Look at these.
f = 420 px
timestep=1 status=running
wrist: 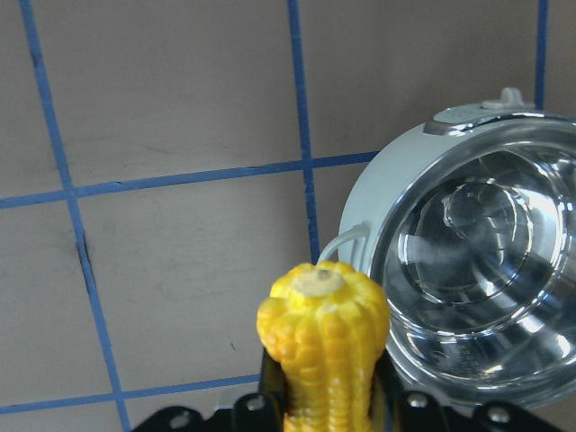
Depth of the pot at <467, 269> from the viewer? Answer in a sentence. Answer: The estimated depth of the pot at <467, 269> from the camera is 0.413 m.
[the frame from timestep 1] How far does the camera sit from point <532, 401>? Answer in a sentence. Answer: Looking through the camera, point <532, 401> is about 0.351 m away.
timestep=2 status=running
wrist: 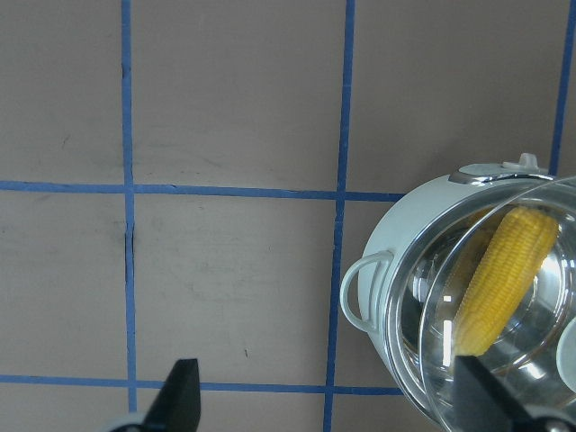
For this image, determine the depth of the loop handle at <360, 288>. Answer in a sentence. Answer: The z-distance from the camera to the loop handle at <360, 288> is 0.432 m.
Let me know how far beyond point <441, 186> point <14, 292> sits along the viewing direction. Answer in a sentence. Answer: The additional distance from the camera to point <14, 292>, beyond point <441, 186>, is 0.093 m.
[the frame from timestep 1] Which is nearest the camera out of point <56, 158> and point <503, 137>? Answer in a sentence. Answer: Comparing point <56, 158> and point <503, 137>, the smaller distance from the camera belongs to point <503, 137>.
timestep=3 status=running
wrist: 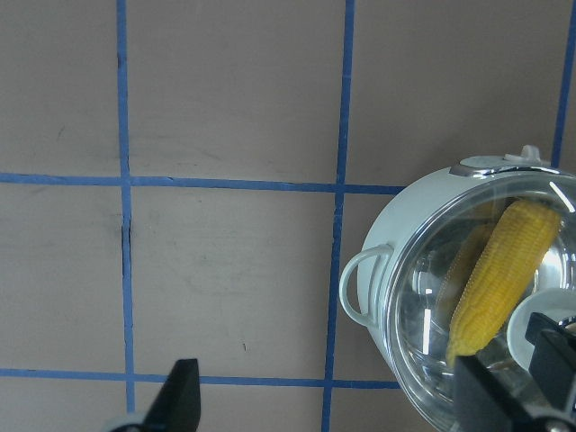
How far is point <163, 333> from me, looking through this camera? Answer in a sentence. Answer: The estimated depth of point <163, 333> from the camera is 0.494 m.
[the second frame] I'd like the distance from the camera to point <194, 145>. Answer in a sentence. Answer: The camera depth at point <194, 145> is 0.465 m.
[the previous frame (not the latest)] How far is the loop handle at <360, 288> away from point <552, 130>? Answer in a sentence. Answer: In the real scene, the loop handle at <360, 288> and point <552, 130> are separated by 0.282 m, point to point.
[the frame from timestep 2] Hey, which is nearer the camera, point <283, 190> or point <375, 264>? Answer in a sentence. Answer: For point <283, 190> versus point <375, 264>, closer to the camera is point <375, 264>.
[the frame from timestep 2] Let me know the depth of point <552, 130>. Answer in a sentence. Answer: The depth of point <552, 130> is 0.466 m.
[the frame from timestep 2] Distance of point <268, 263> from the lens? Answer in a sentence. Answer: In camera coordinates, point <268, 263> has a depth of 0.485 m.
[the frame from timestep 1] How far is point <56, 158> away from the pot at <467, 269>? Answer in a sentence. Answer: The direct distance between point <56, 158> and the pot at <467, 269> works out to 0.420 m.
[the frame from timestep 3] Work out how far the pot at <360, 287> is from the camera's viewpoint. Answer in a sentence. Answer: The z-distance from the camera to the pot at <360, 287> is 0.414 m.
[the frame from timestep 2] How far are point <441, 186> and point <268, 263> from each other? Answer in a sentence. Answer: In the real scene, point <441, 186> and point <268, 263> are separated by 0.209 m, point to point.
